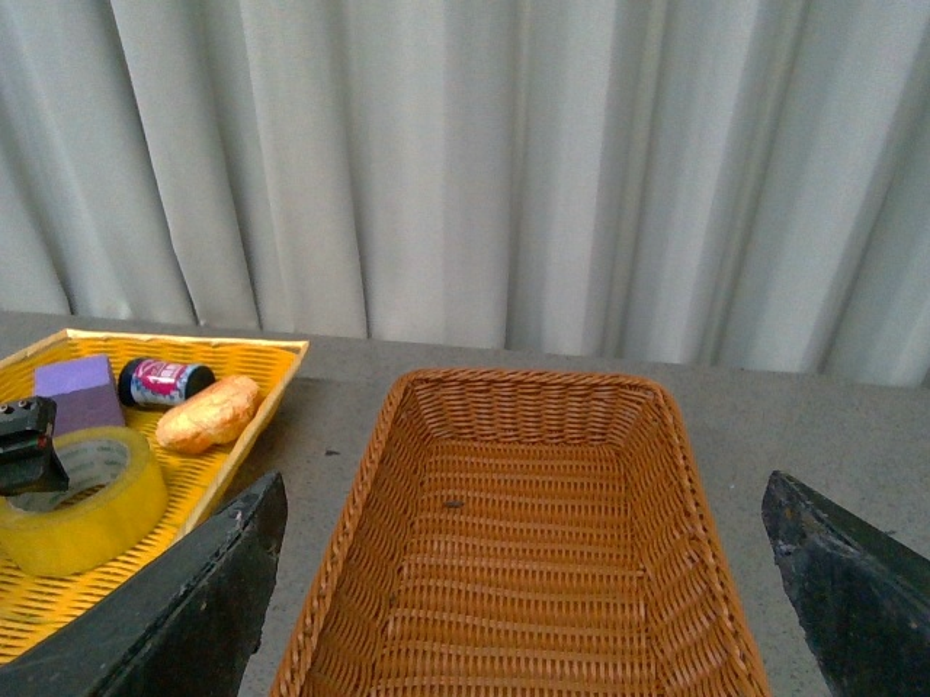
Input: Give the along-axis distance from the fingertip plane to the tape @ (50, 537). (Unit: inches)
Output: 7.8 in
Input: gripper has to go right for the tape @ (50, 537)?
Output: no
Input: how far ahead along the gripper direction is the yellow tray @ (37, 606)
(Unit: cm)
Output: 17.5 cm
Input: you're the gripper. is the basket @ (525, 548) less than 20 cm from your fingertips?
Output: no
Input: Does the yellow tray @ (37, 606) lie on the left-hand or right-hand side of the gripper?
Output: left
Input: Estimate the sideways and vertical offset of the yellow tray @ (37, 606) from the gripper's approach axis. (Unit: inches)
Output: left 11.8 in / down 10.7 in
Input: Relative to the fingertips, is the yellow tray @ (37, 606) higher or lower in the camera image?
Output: lower
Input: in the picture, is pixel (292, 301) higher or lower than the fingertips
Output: higher
